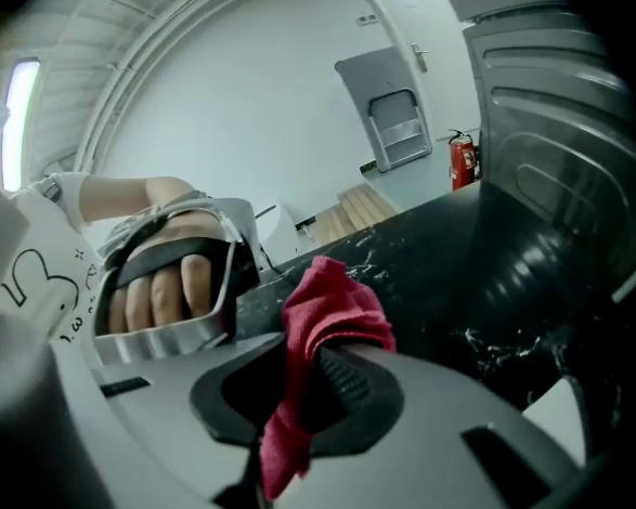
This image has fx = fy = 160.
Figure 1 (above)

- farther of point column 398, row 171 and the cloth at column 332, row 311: point column 398, row 171
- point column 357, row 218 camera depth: 1.42 m
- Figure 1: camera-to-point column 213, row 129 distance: 1.20 m
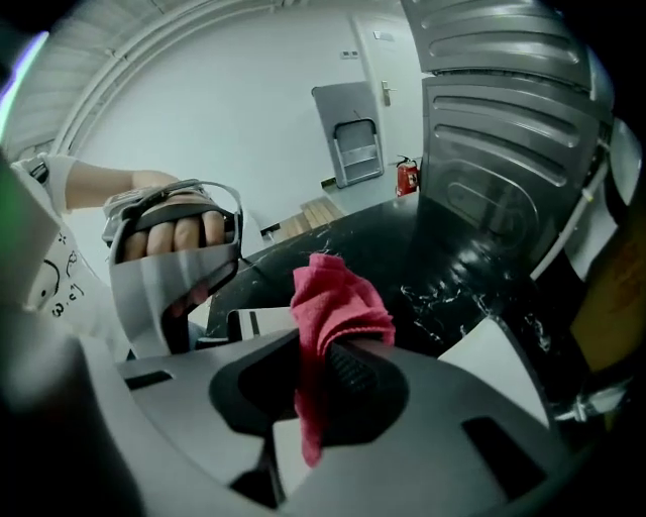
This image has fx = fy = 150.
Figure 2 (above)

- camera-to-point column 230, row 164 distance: 1.35 m
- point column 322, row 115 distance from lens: 1.15 m
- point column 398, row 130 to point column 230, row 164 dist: 2.08 m
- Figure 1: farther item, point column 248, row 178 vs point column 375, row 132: point column 248, row 178
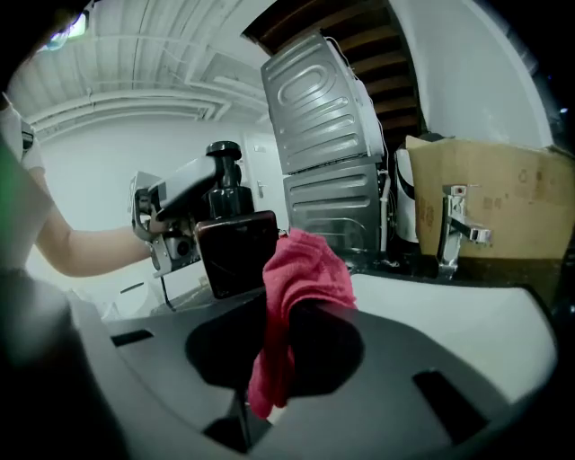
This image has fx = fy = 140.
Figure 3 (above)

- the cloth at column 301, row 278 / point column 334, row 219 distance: 0.62 m
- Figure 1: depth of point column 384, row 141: 1.33 m
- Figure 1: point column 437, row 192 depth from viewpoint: 1.09 m
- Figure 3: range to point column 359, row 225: 0.57 m
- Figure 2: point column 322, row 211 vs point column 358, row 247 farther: point column 322, row 211
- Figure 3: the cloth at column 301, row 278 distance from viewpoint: 0.09 m
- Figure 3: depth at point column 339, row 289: 0.09 m
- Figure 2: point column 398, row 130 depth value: 1.48 m
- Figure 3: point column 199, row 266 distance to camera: 1.63 m
